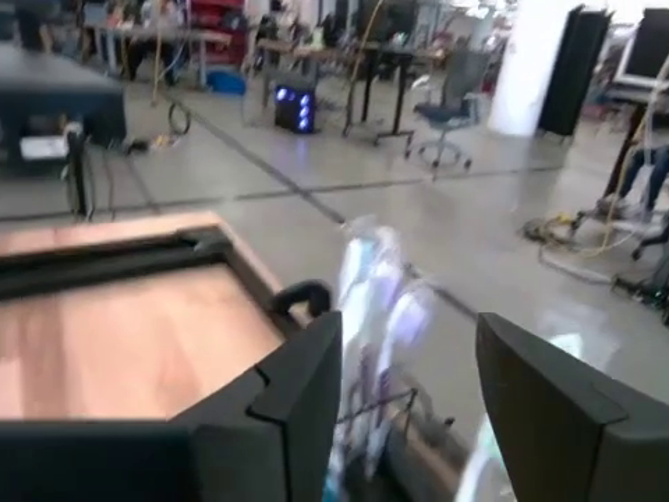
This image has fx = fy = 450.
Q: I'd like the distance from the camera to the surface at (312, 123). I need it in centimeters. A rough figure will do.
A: 493 cm
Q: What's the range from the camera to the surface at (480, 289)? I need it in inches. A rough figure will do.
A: 92 in
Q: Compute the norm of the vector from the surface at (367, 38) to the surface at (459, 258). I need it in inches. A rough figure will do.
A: 118 in
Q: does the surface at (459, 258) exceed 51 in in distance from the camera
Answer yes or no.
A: yes
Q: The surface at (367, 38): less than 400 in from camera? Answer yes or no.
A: yes
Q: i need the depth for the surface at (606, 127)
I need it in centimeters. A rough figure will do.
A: 586 cm
